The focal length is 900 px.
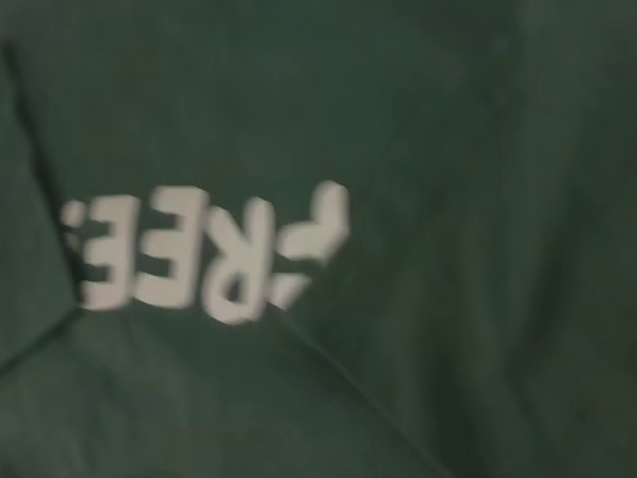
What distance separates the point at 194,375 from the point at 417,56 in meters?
0.157

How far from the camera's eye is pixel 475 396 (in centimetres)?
29.7

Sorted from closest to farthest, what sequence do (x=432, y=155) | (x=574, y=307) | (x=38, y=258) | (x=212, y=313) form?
1. (x=574, y=307)
2. (x=432, y=155)
3. (x=212, y=313)
4. (x=38, y=258)

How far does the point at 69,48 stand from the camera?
0.473 meters

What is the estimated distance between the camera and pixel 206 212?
39.1cm

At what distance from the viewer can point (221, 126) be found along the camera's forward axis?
1.294 ft

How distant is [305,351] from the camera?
343 mm

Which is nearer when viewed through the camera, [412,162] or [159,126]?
[412,162]

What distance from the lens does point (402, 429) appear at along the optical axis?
0.311 meters

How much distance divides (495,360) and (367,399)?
2.01 inches

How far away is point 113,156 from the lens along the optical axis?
43.7cm

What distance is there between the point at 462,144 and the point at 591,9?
0.059 metres

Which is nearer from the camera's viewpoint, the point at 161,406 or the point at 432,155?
the point at 432,155

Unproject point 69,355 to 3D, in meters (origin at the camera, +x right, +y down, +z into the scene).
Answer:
(-0.118, 0.056, 0.428)

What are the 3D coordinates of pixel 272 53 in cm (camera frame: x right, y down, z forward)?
(-2.0, -7.9, 38.4)

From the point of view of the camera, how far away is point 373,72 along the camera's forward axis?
0.348 metres

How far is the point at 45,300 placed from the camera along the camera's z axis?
44.5cm

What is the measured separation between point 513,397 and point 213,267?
145mm

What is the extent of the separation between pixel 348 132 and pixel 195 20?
0.370 feet

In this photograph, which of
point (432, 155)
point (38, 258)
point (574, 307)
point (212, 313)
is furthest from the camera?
point (38, 258)

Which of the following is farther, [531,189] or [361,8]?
[361,8]

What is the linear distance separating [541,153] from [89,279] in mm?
230

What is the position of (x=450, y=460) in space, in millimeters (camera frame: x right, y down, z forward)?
(42, 72, 299)
